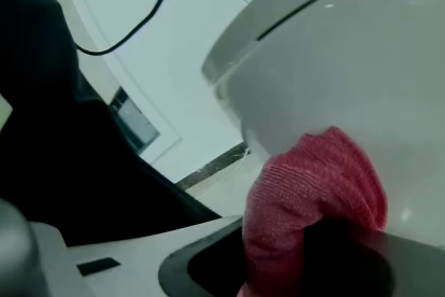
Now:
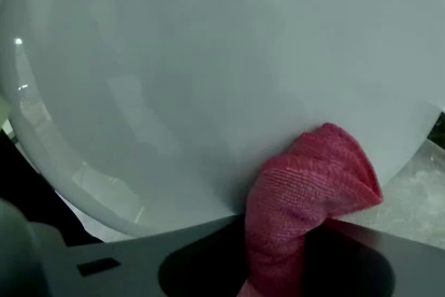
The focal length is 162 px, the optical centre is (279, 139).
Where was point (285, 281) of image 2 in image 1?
on the gripper
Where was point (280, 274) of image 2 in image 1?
on the gripper
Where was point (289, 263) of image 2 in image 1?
on the gripper
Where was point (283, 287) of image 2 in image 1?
on the gripper
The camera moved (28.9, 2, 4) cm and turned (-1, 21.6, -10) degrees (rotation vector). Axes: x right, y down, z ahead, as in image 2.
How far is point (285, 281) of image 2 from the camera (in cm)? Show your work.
Match in image 1: it moves with the camera, so can't triangulate
Estimated depth: about 6.9 cm
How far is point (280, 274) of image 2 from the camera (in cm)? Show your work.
Match in image 1: it moves with the camera, so can't triangulate
Estimated depth: about 6.9 cm
